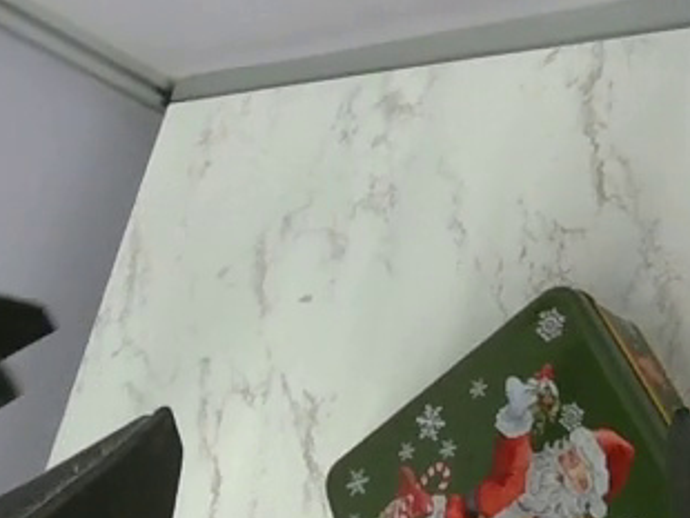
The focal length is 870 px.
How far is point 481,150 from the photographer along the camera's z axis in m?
0.532

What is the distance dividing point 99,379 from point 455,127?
0.407 m

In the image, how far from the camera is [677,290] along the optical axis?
1.327 ft

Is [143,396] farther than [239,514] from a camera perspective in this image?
Yes

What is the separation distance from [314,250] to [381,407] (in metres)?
0.144

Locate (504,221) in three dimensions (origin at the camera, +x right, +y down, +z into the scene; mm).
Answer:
(92, -22, 500)

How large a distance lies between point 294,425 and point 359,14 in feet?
0.943

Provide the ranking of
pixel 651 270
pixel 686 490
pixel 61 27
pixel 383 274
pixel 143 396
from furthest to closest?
1. pixel 61 27
2. pixel 143 396
3. pixel 383 274
4. pixel 651 270
5. pixel 686 490

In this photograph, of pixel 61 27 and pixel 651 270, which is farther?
pixel 61 27

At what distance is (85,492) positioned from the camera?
0.113 meters

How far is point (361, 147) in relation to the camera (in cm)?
61.9

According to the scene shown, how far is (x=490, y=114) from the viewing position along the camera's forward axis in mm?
537

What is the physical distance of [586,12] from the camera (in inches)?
19.95

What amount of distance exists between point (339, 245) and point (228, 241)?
135 millimetres

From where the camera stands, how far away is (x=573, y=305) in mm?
372

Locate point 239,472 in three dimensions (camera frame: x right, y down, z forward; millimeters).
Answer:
(-71, 146, 595)

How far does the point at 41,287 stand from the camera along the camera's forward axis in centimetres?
84.8

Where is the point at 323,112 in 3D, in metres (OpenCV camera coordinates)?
(-0.014, -0.110, 0.668)

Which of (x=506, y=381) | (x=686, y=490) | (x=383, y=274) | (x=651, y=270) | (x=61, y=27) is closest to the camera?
(x=686, y=490)

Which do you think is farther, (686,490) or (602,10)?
(602,10)

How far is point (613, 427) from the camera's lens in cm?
33.5

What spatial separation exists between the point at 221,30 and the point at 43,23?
0.653ft

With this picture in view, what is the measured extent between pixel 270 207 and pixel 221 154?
0.342 ft
